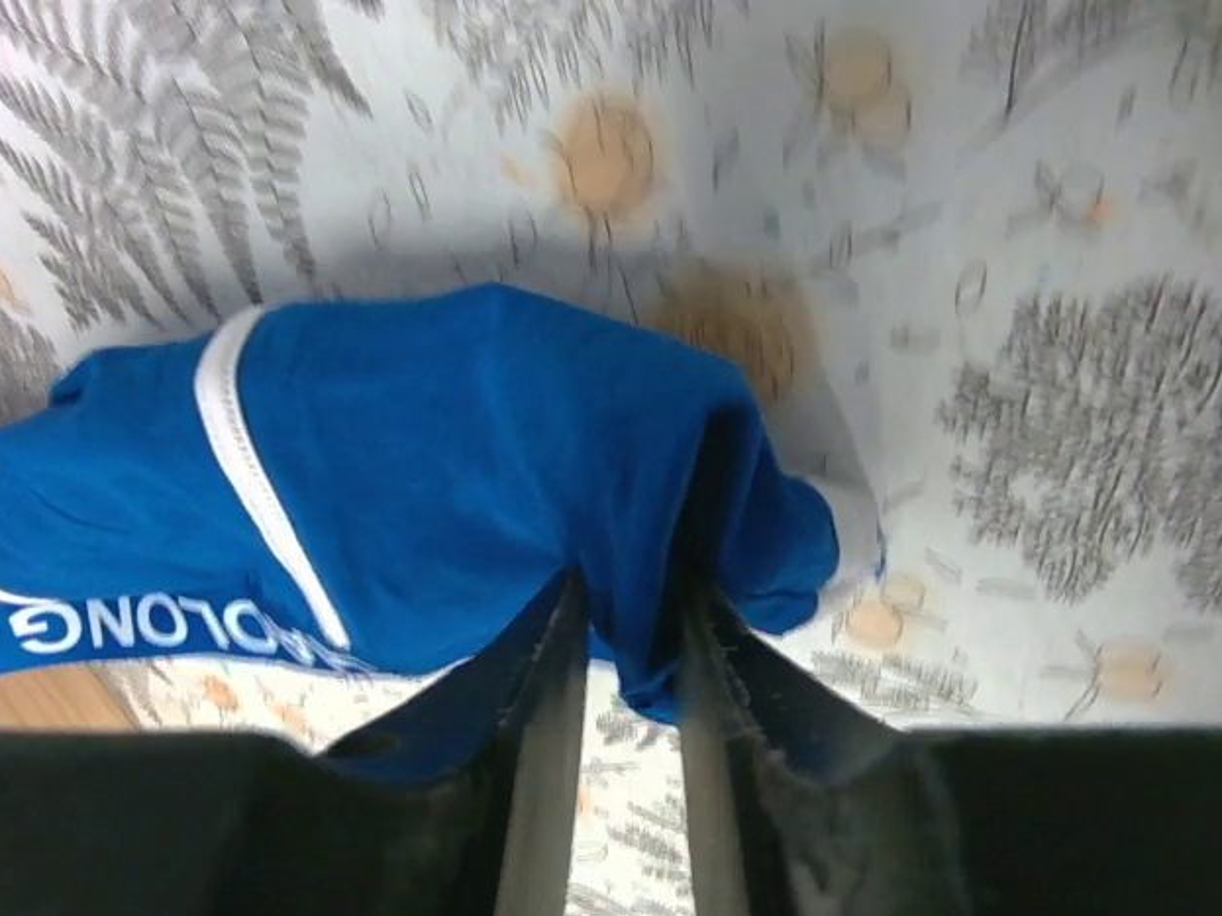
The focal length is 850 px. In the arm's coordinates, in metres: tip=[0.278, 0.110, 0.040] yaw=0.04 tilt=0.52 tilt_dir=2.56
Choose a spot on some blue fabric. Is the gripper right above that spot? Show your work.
Blue fabric: at (495, 436)
Spot straight below the gripper: (629, 585)
Error right in the picture ≈ -0.023 m
Error up in the picture ≈ 0.026 m
Picture right, in the arm's axes = (cos(yaw), sin(yaw)) = (cos(0.04), sin(0.04)) = (0.999, 0.040)
Picture up, in the arm's axes = (-sin(yaw), cos(yaw)) = (-0.040, 0.999)
Move = error right * picture right + error up * picture up = -0.023 * (0.999, 0.040) + 0.026 * (-0.040, 0.999) = (-0.024, 0.025) m
Goal = tip + move = (0.278, 0.110) + (-0.024, 0.025) = (0.254, 0.135) m
Distance to move = sqrt((-0.024)^2 + 0.025^2) = 0.035 m
Lined up (within 0.02 m)? 0.035 >= 0.02, so no
